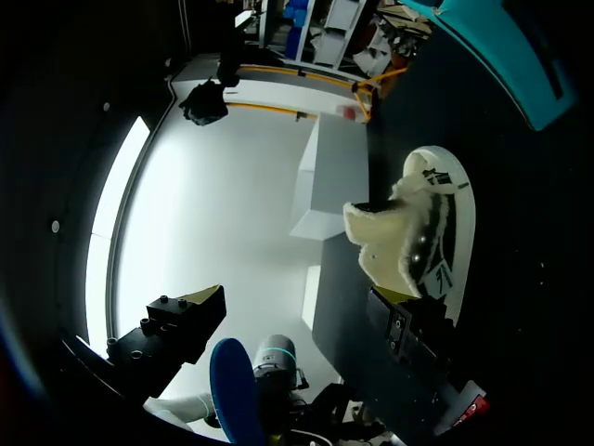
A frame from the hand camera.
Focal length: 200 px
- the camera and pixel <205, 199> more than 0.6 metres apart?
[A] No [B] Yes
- [B]
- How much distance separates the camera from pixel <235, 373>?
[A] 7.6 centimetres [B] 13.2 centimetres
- [B]
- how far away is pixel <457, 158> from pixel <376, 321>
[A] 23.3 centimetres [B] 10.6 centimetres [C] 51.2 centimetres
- [A]
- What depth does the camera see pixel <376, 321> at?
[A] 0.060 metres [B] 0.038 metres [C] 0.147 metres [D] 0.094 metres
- [D]
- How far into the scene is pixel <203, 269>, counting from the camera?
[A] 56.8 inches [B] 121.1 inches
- [A]
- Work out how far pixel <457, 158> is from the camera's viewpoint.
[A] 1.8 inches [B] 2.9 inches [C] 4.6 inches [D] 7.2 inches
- [D]
